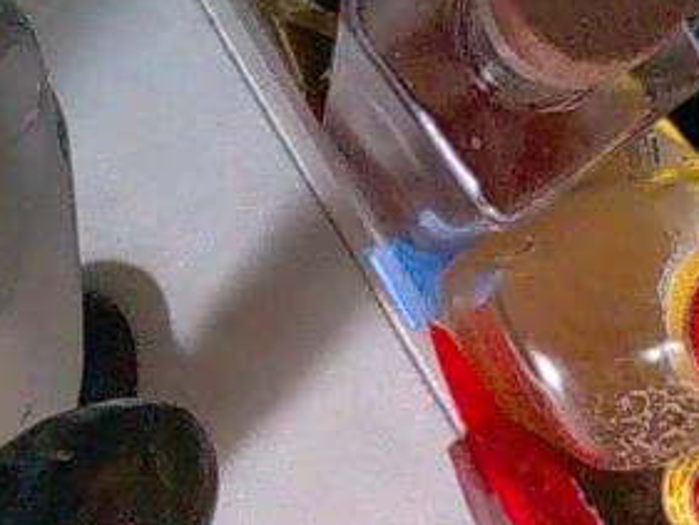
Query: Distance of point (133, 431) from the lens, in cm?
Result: 8.6
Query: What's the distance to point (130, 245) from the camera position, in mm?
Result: 631
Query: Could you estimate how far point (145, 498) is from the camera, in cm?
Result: 8.4
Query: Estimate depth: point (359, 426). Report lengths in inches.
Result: 24.5
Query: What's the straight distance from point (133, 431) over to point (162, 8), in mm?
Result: 567
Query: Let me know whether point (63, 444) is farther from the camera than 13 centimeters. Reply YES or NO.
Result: NO
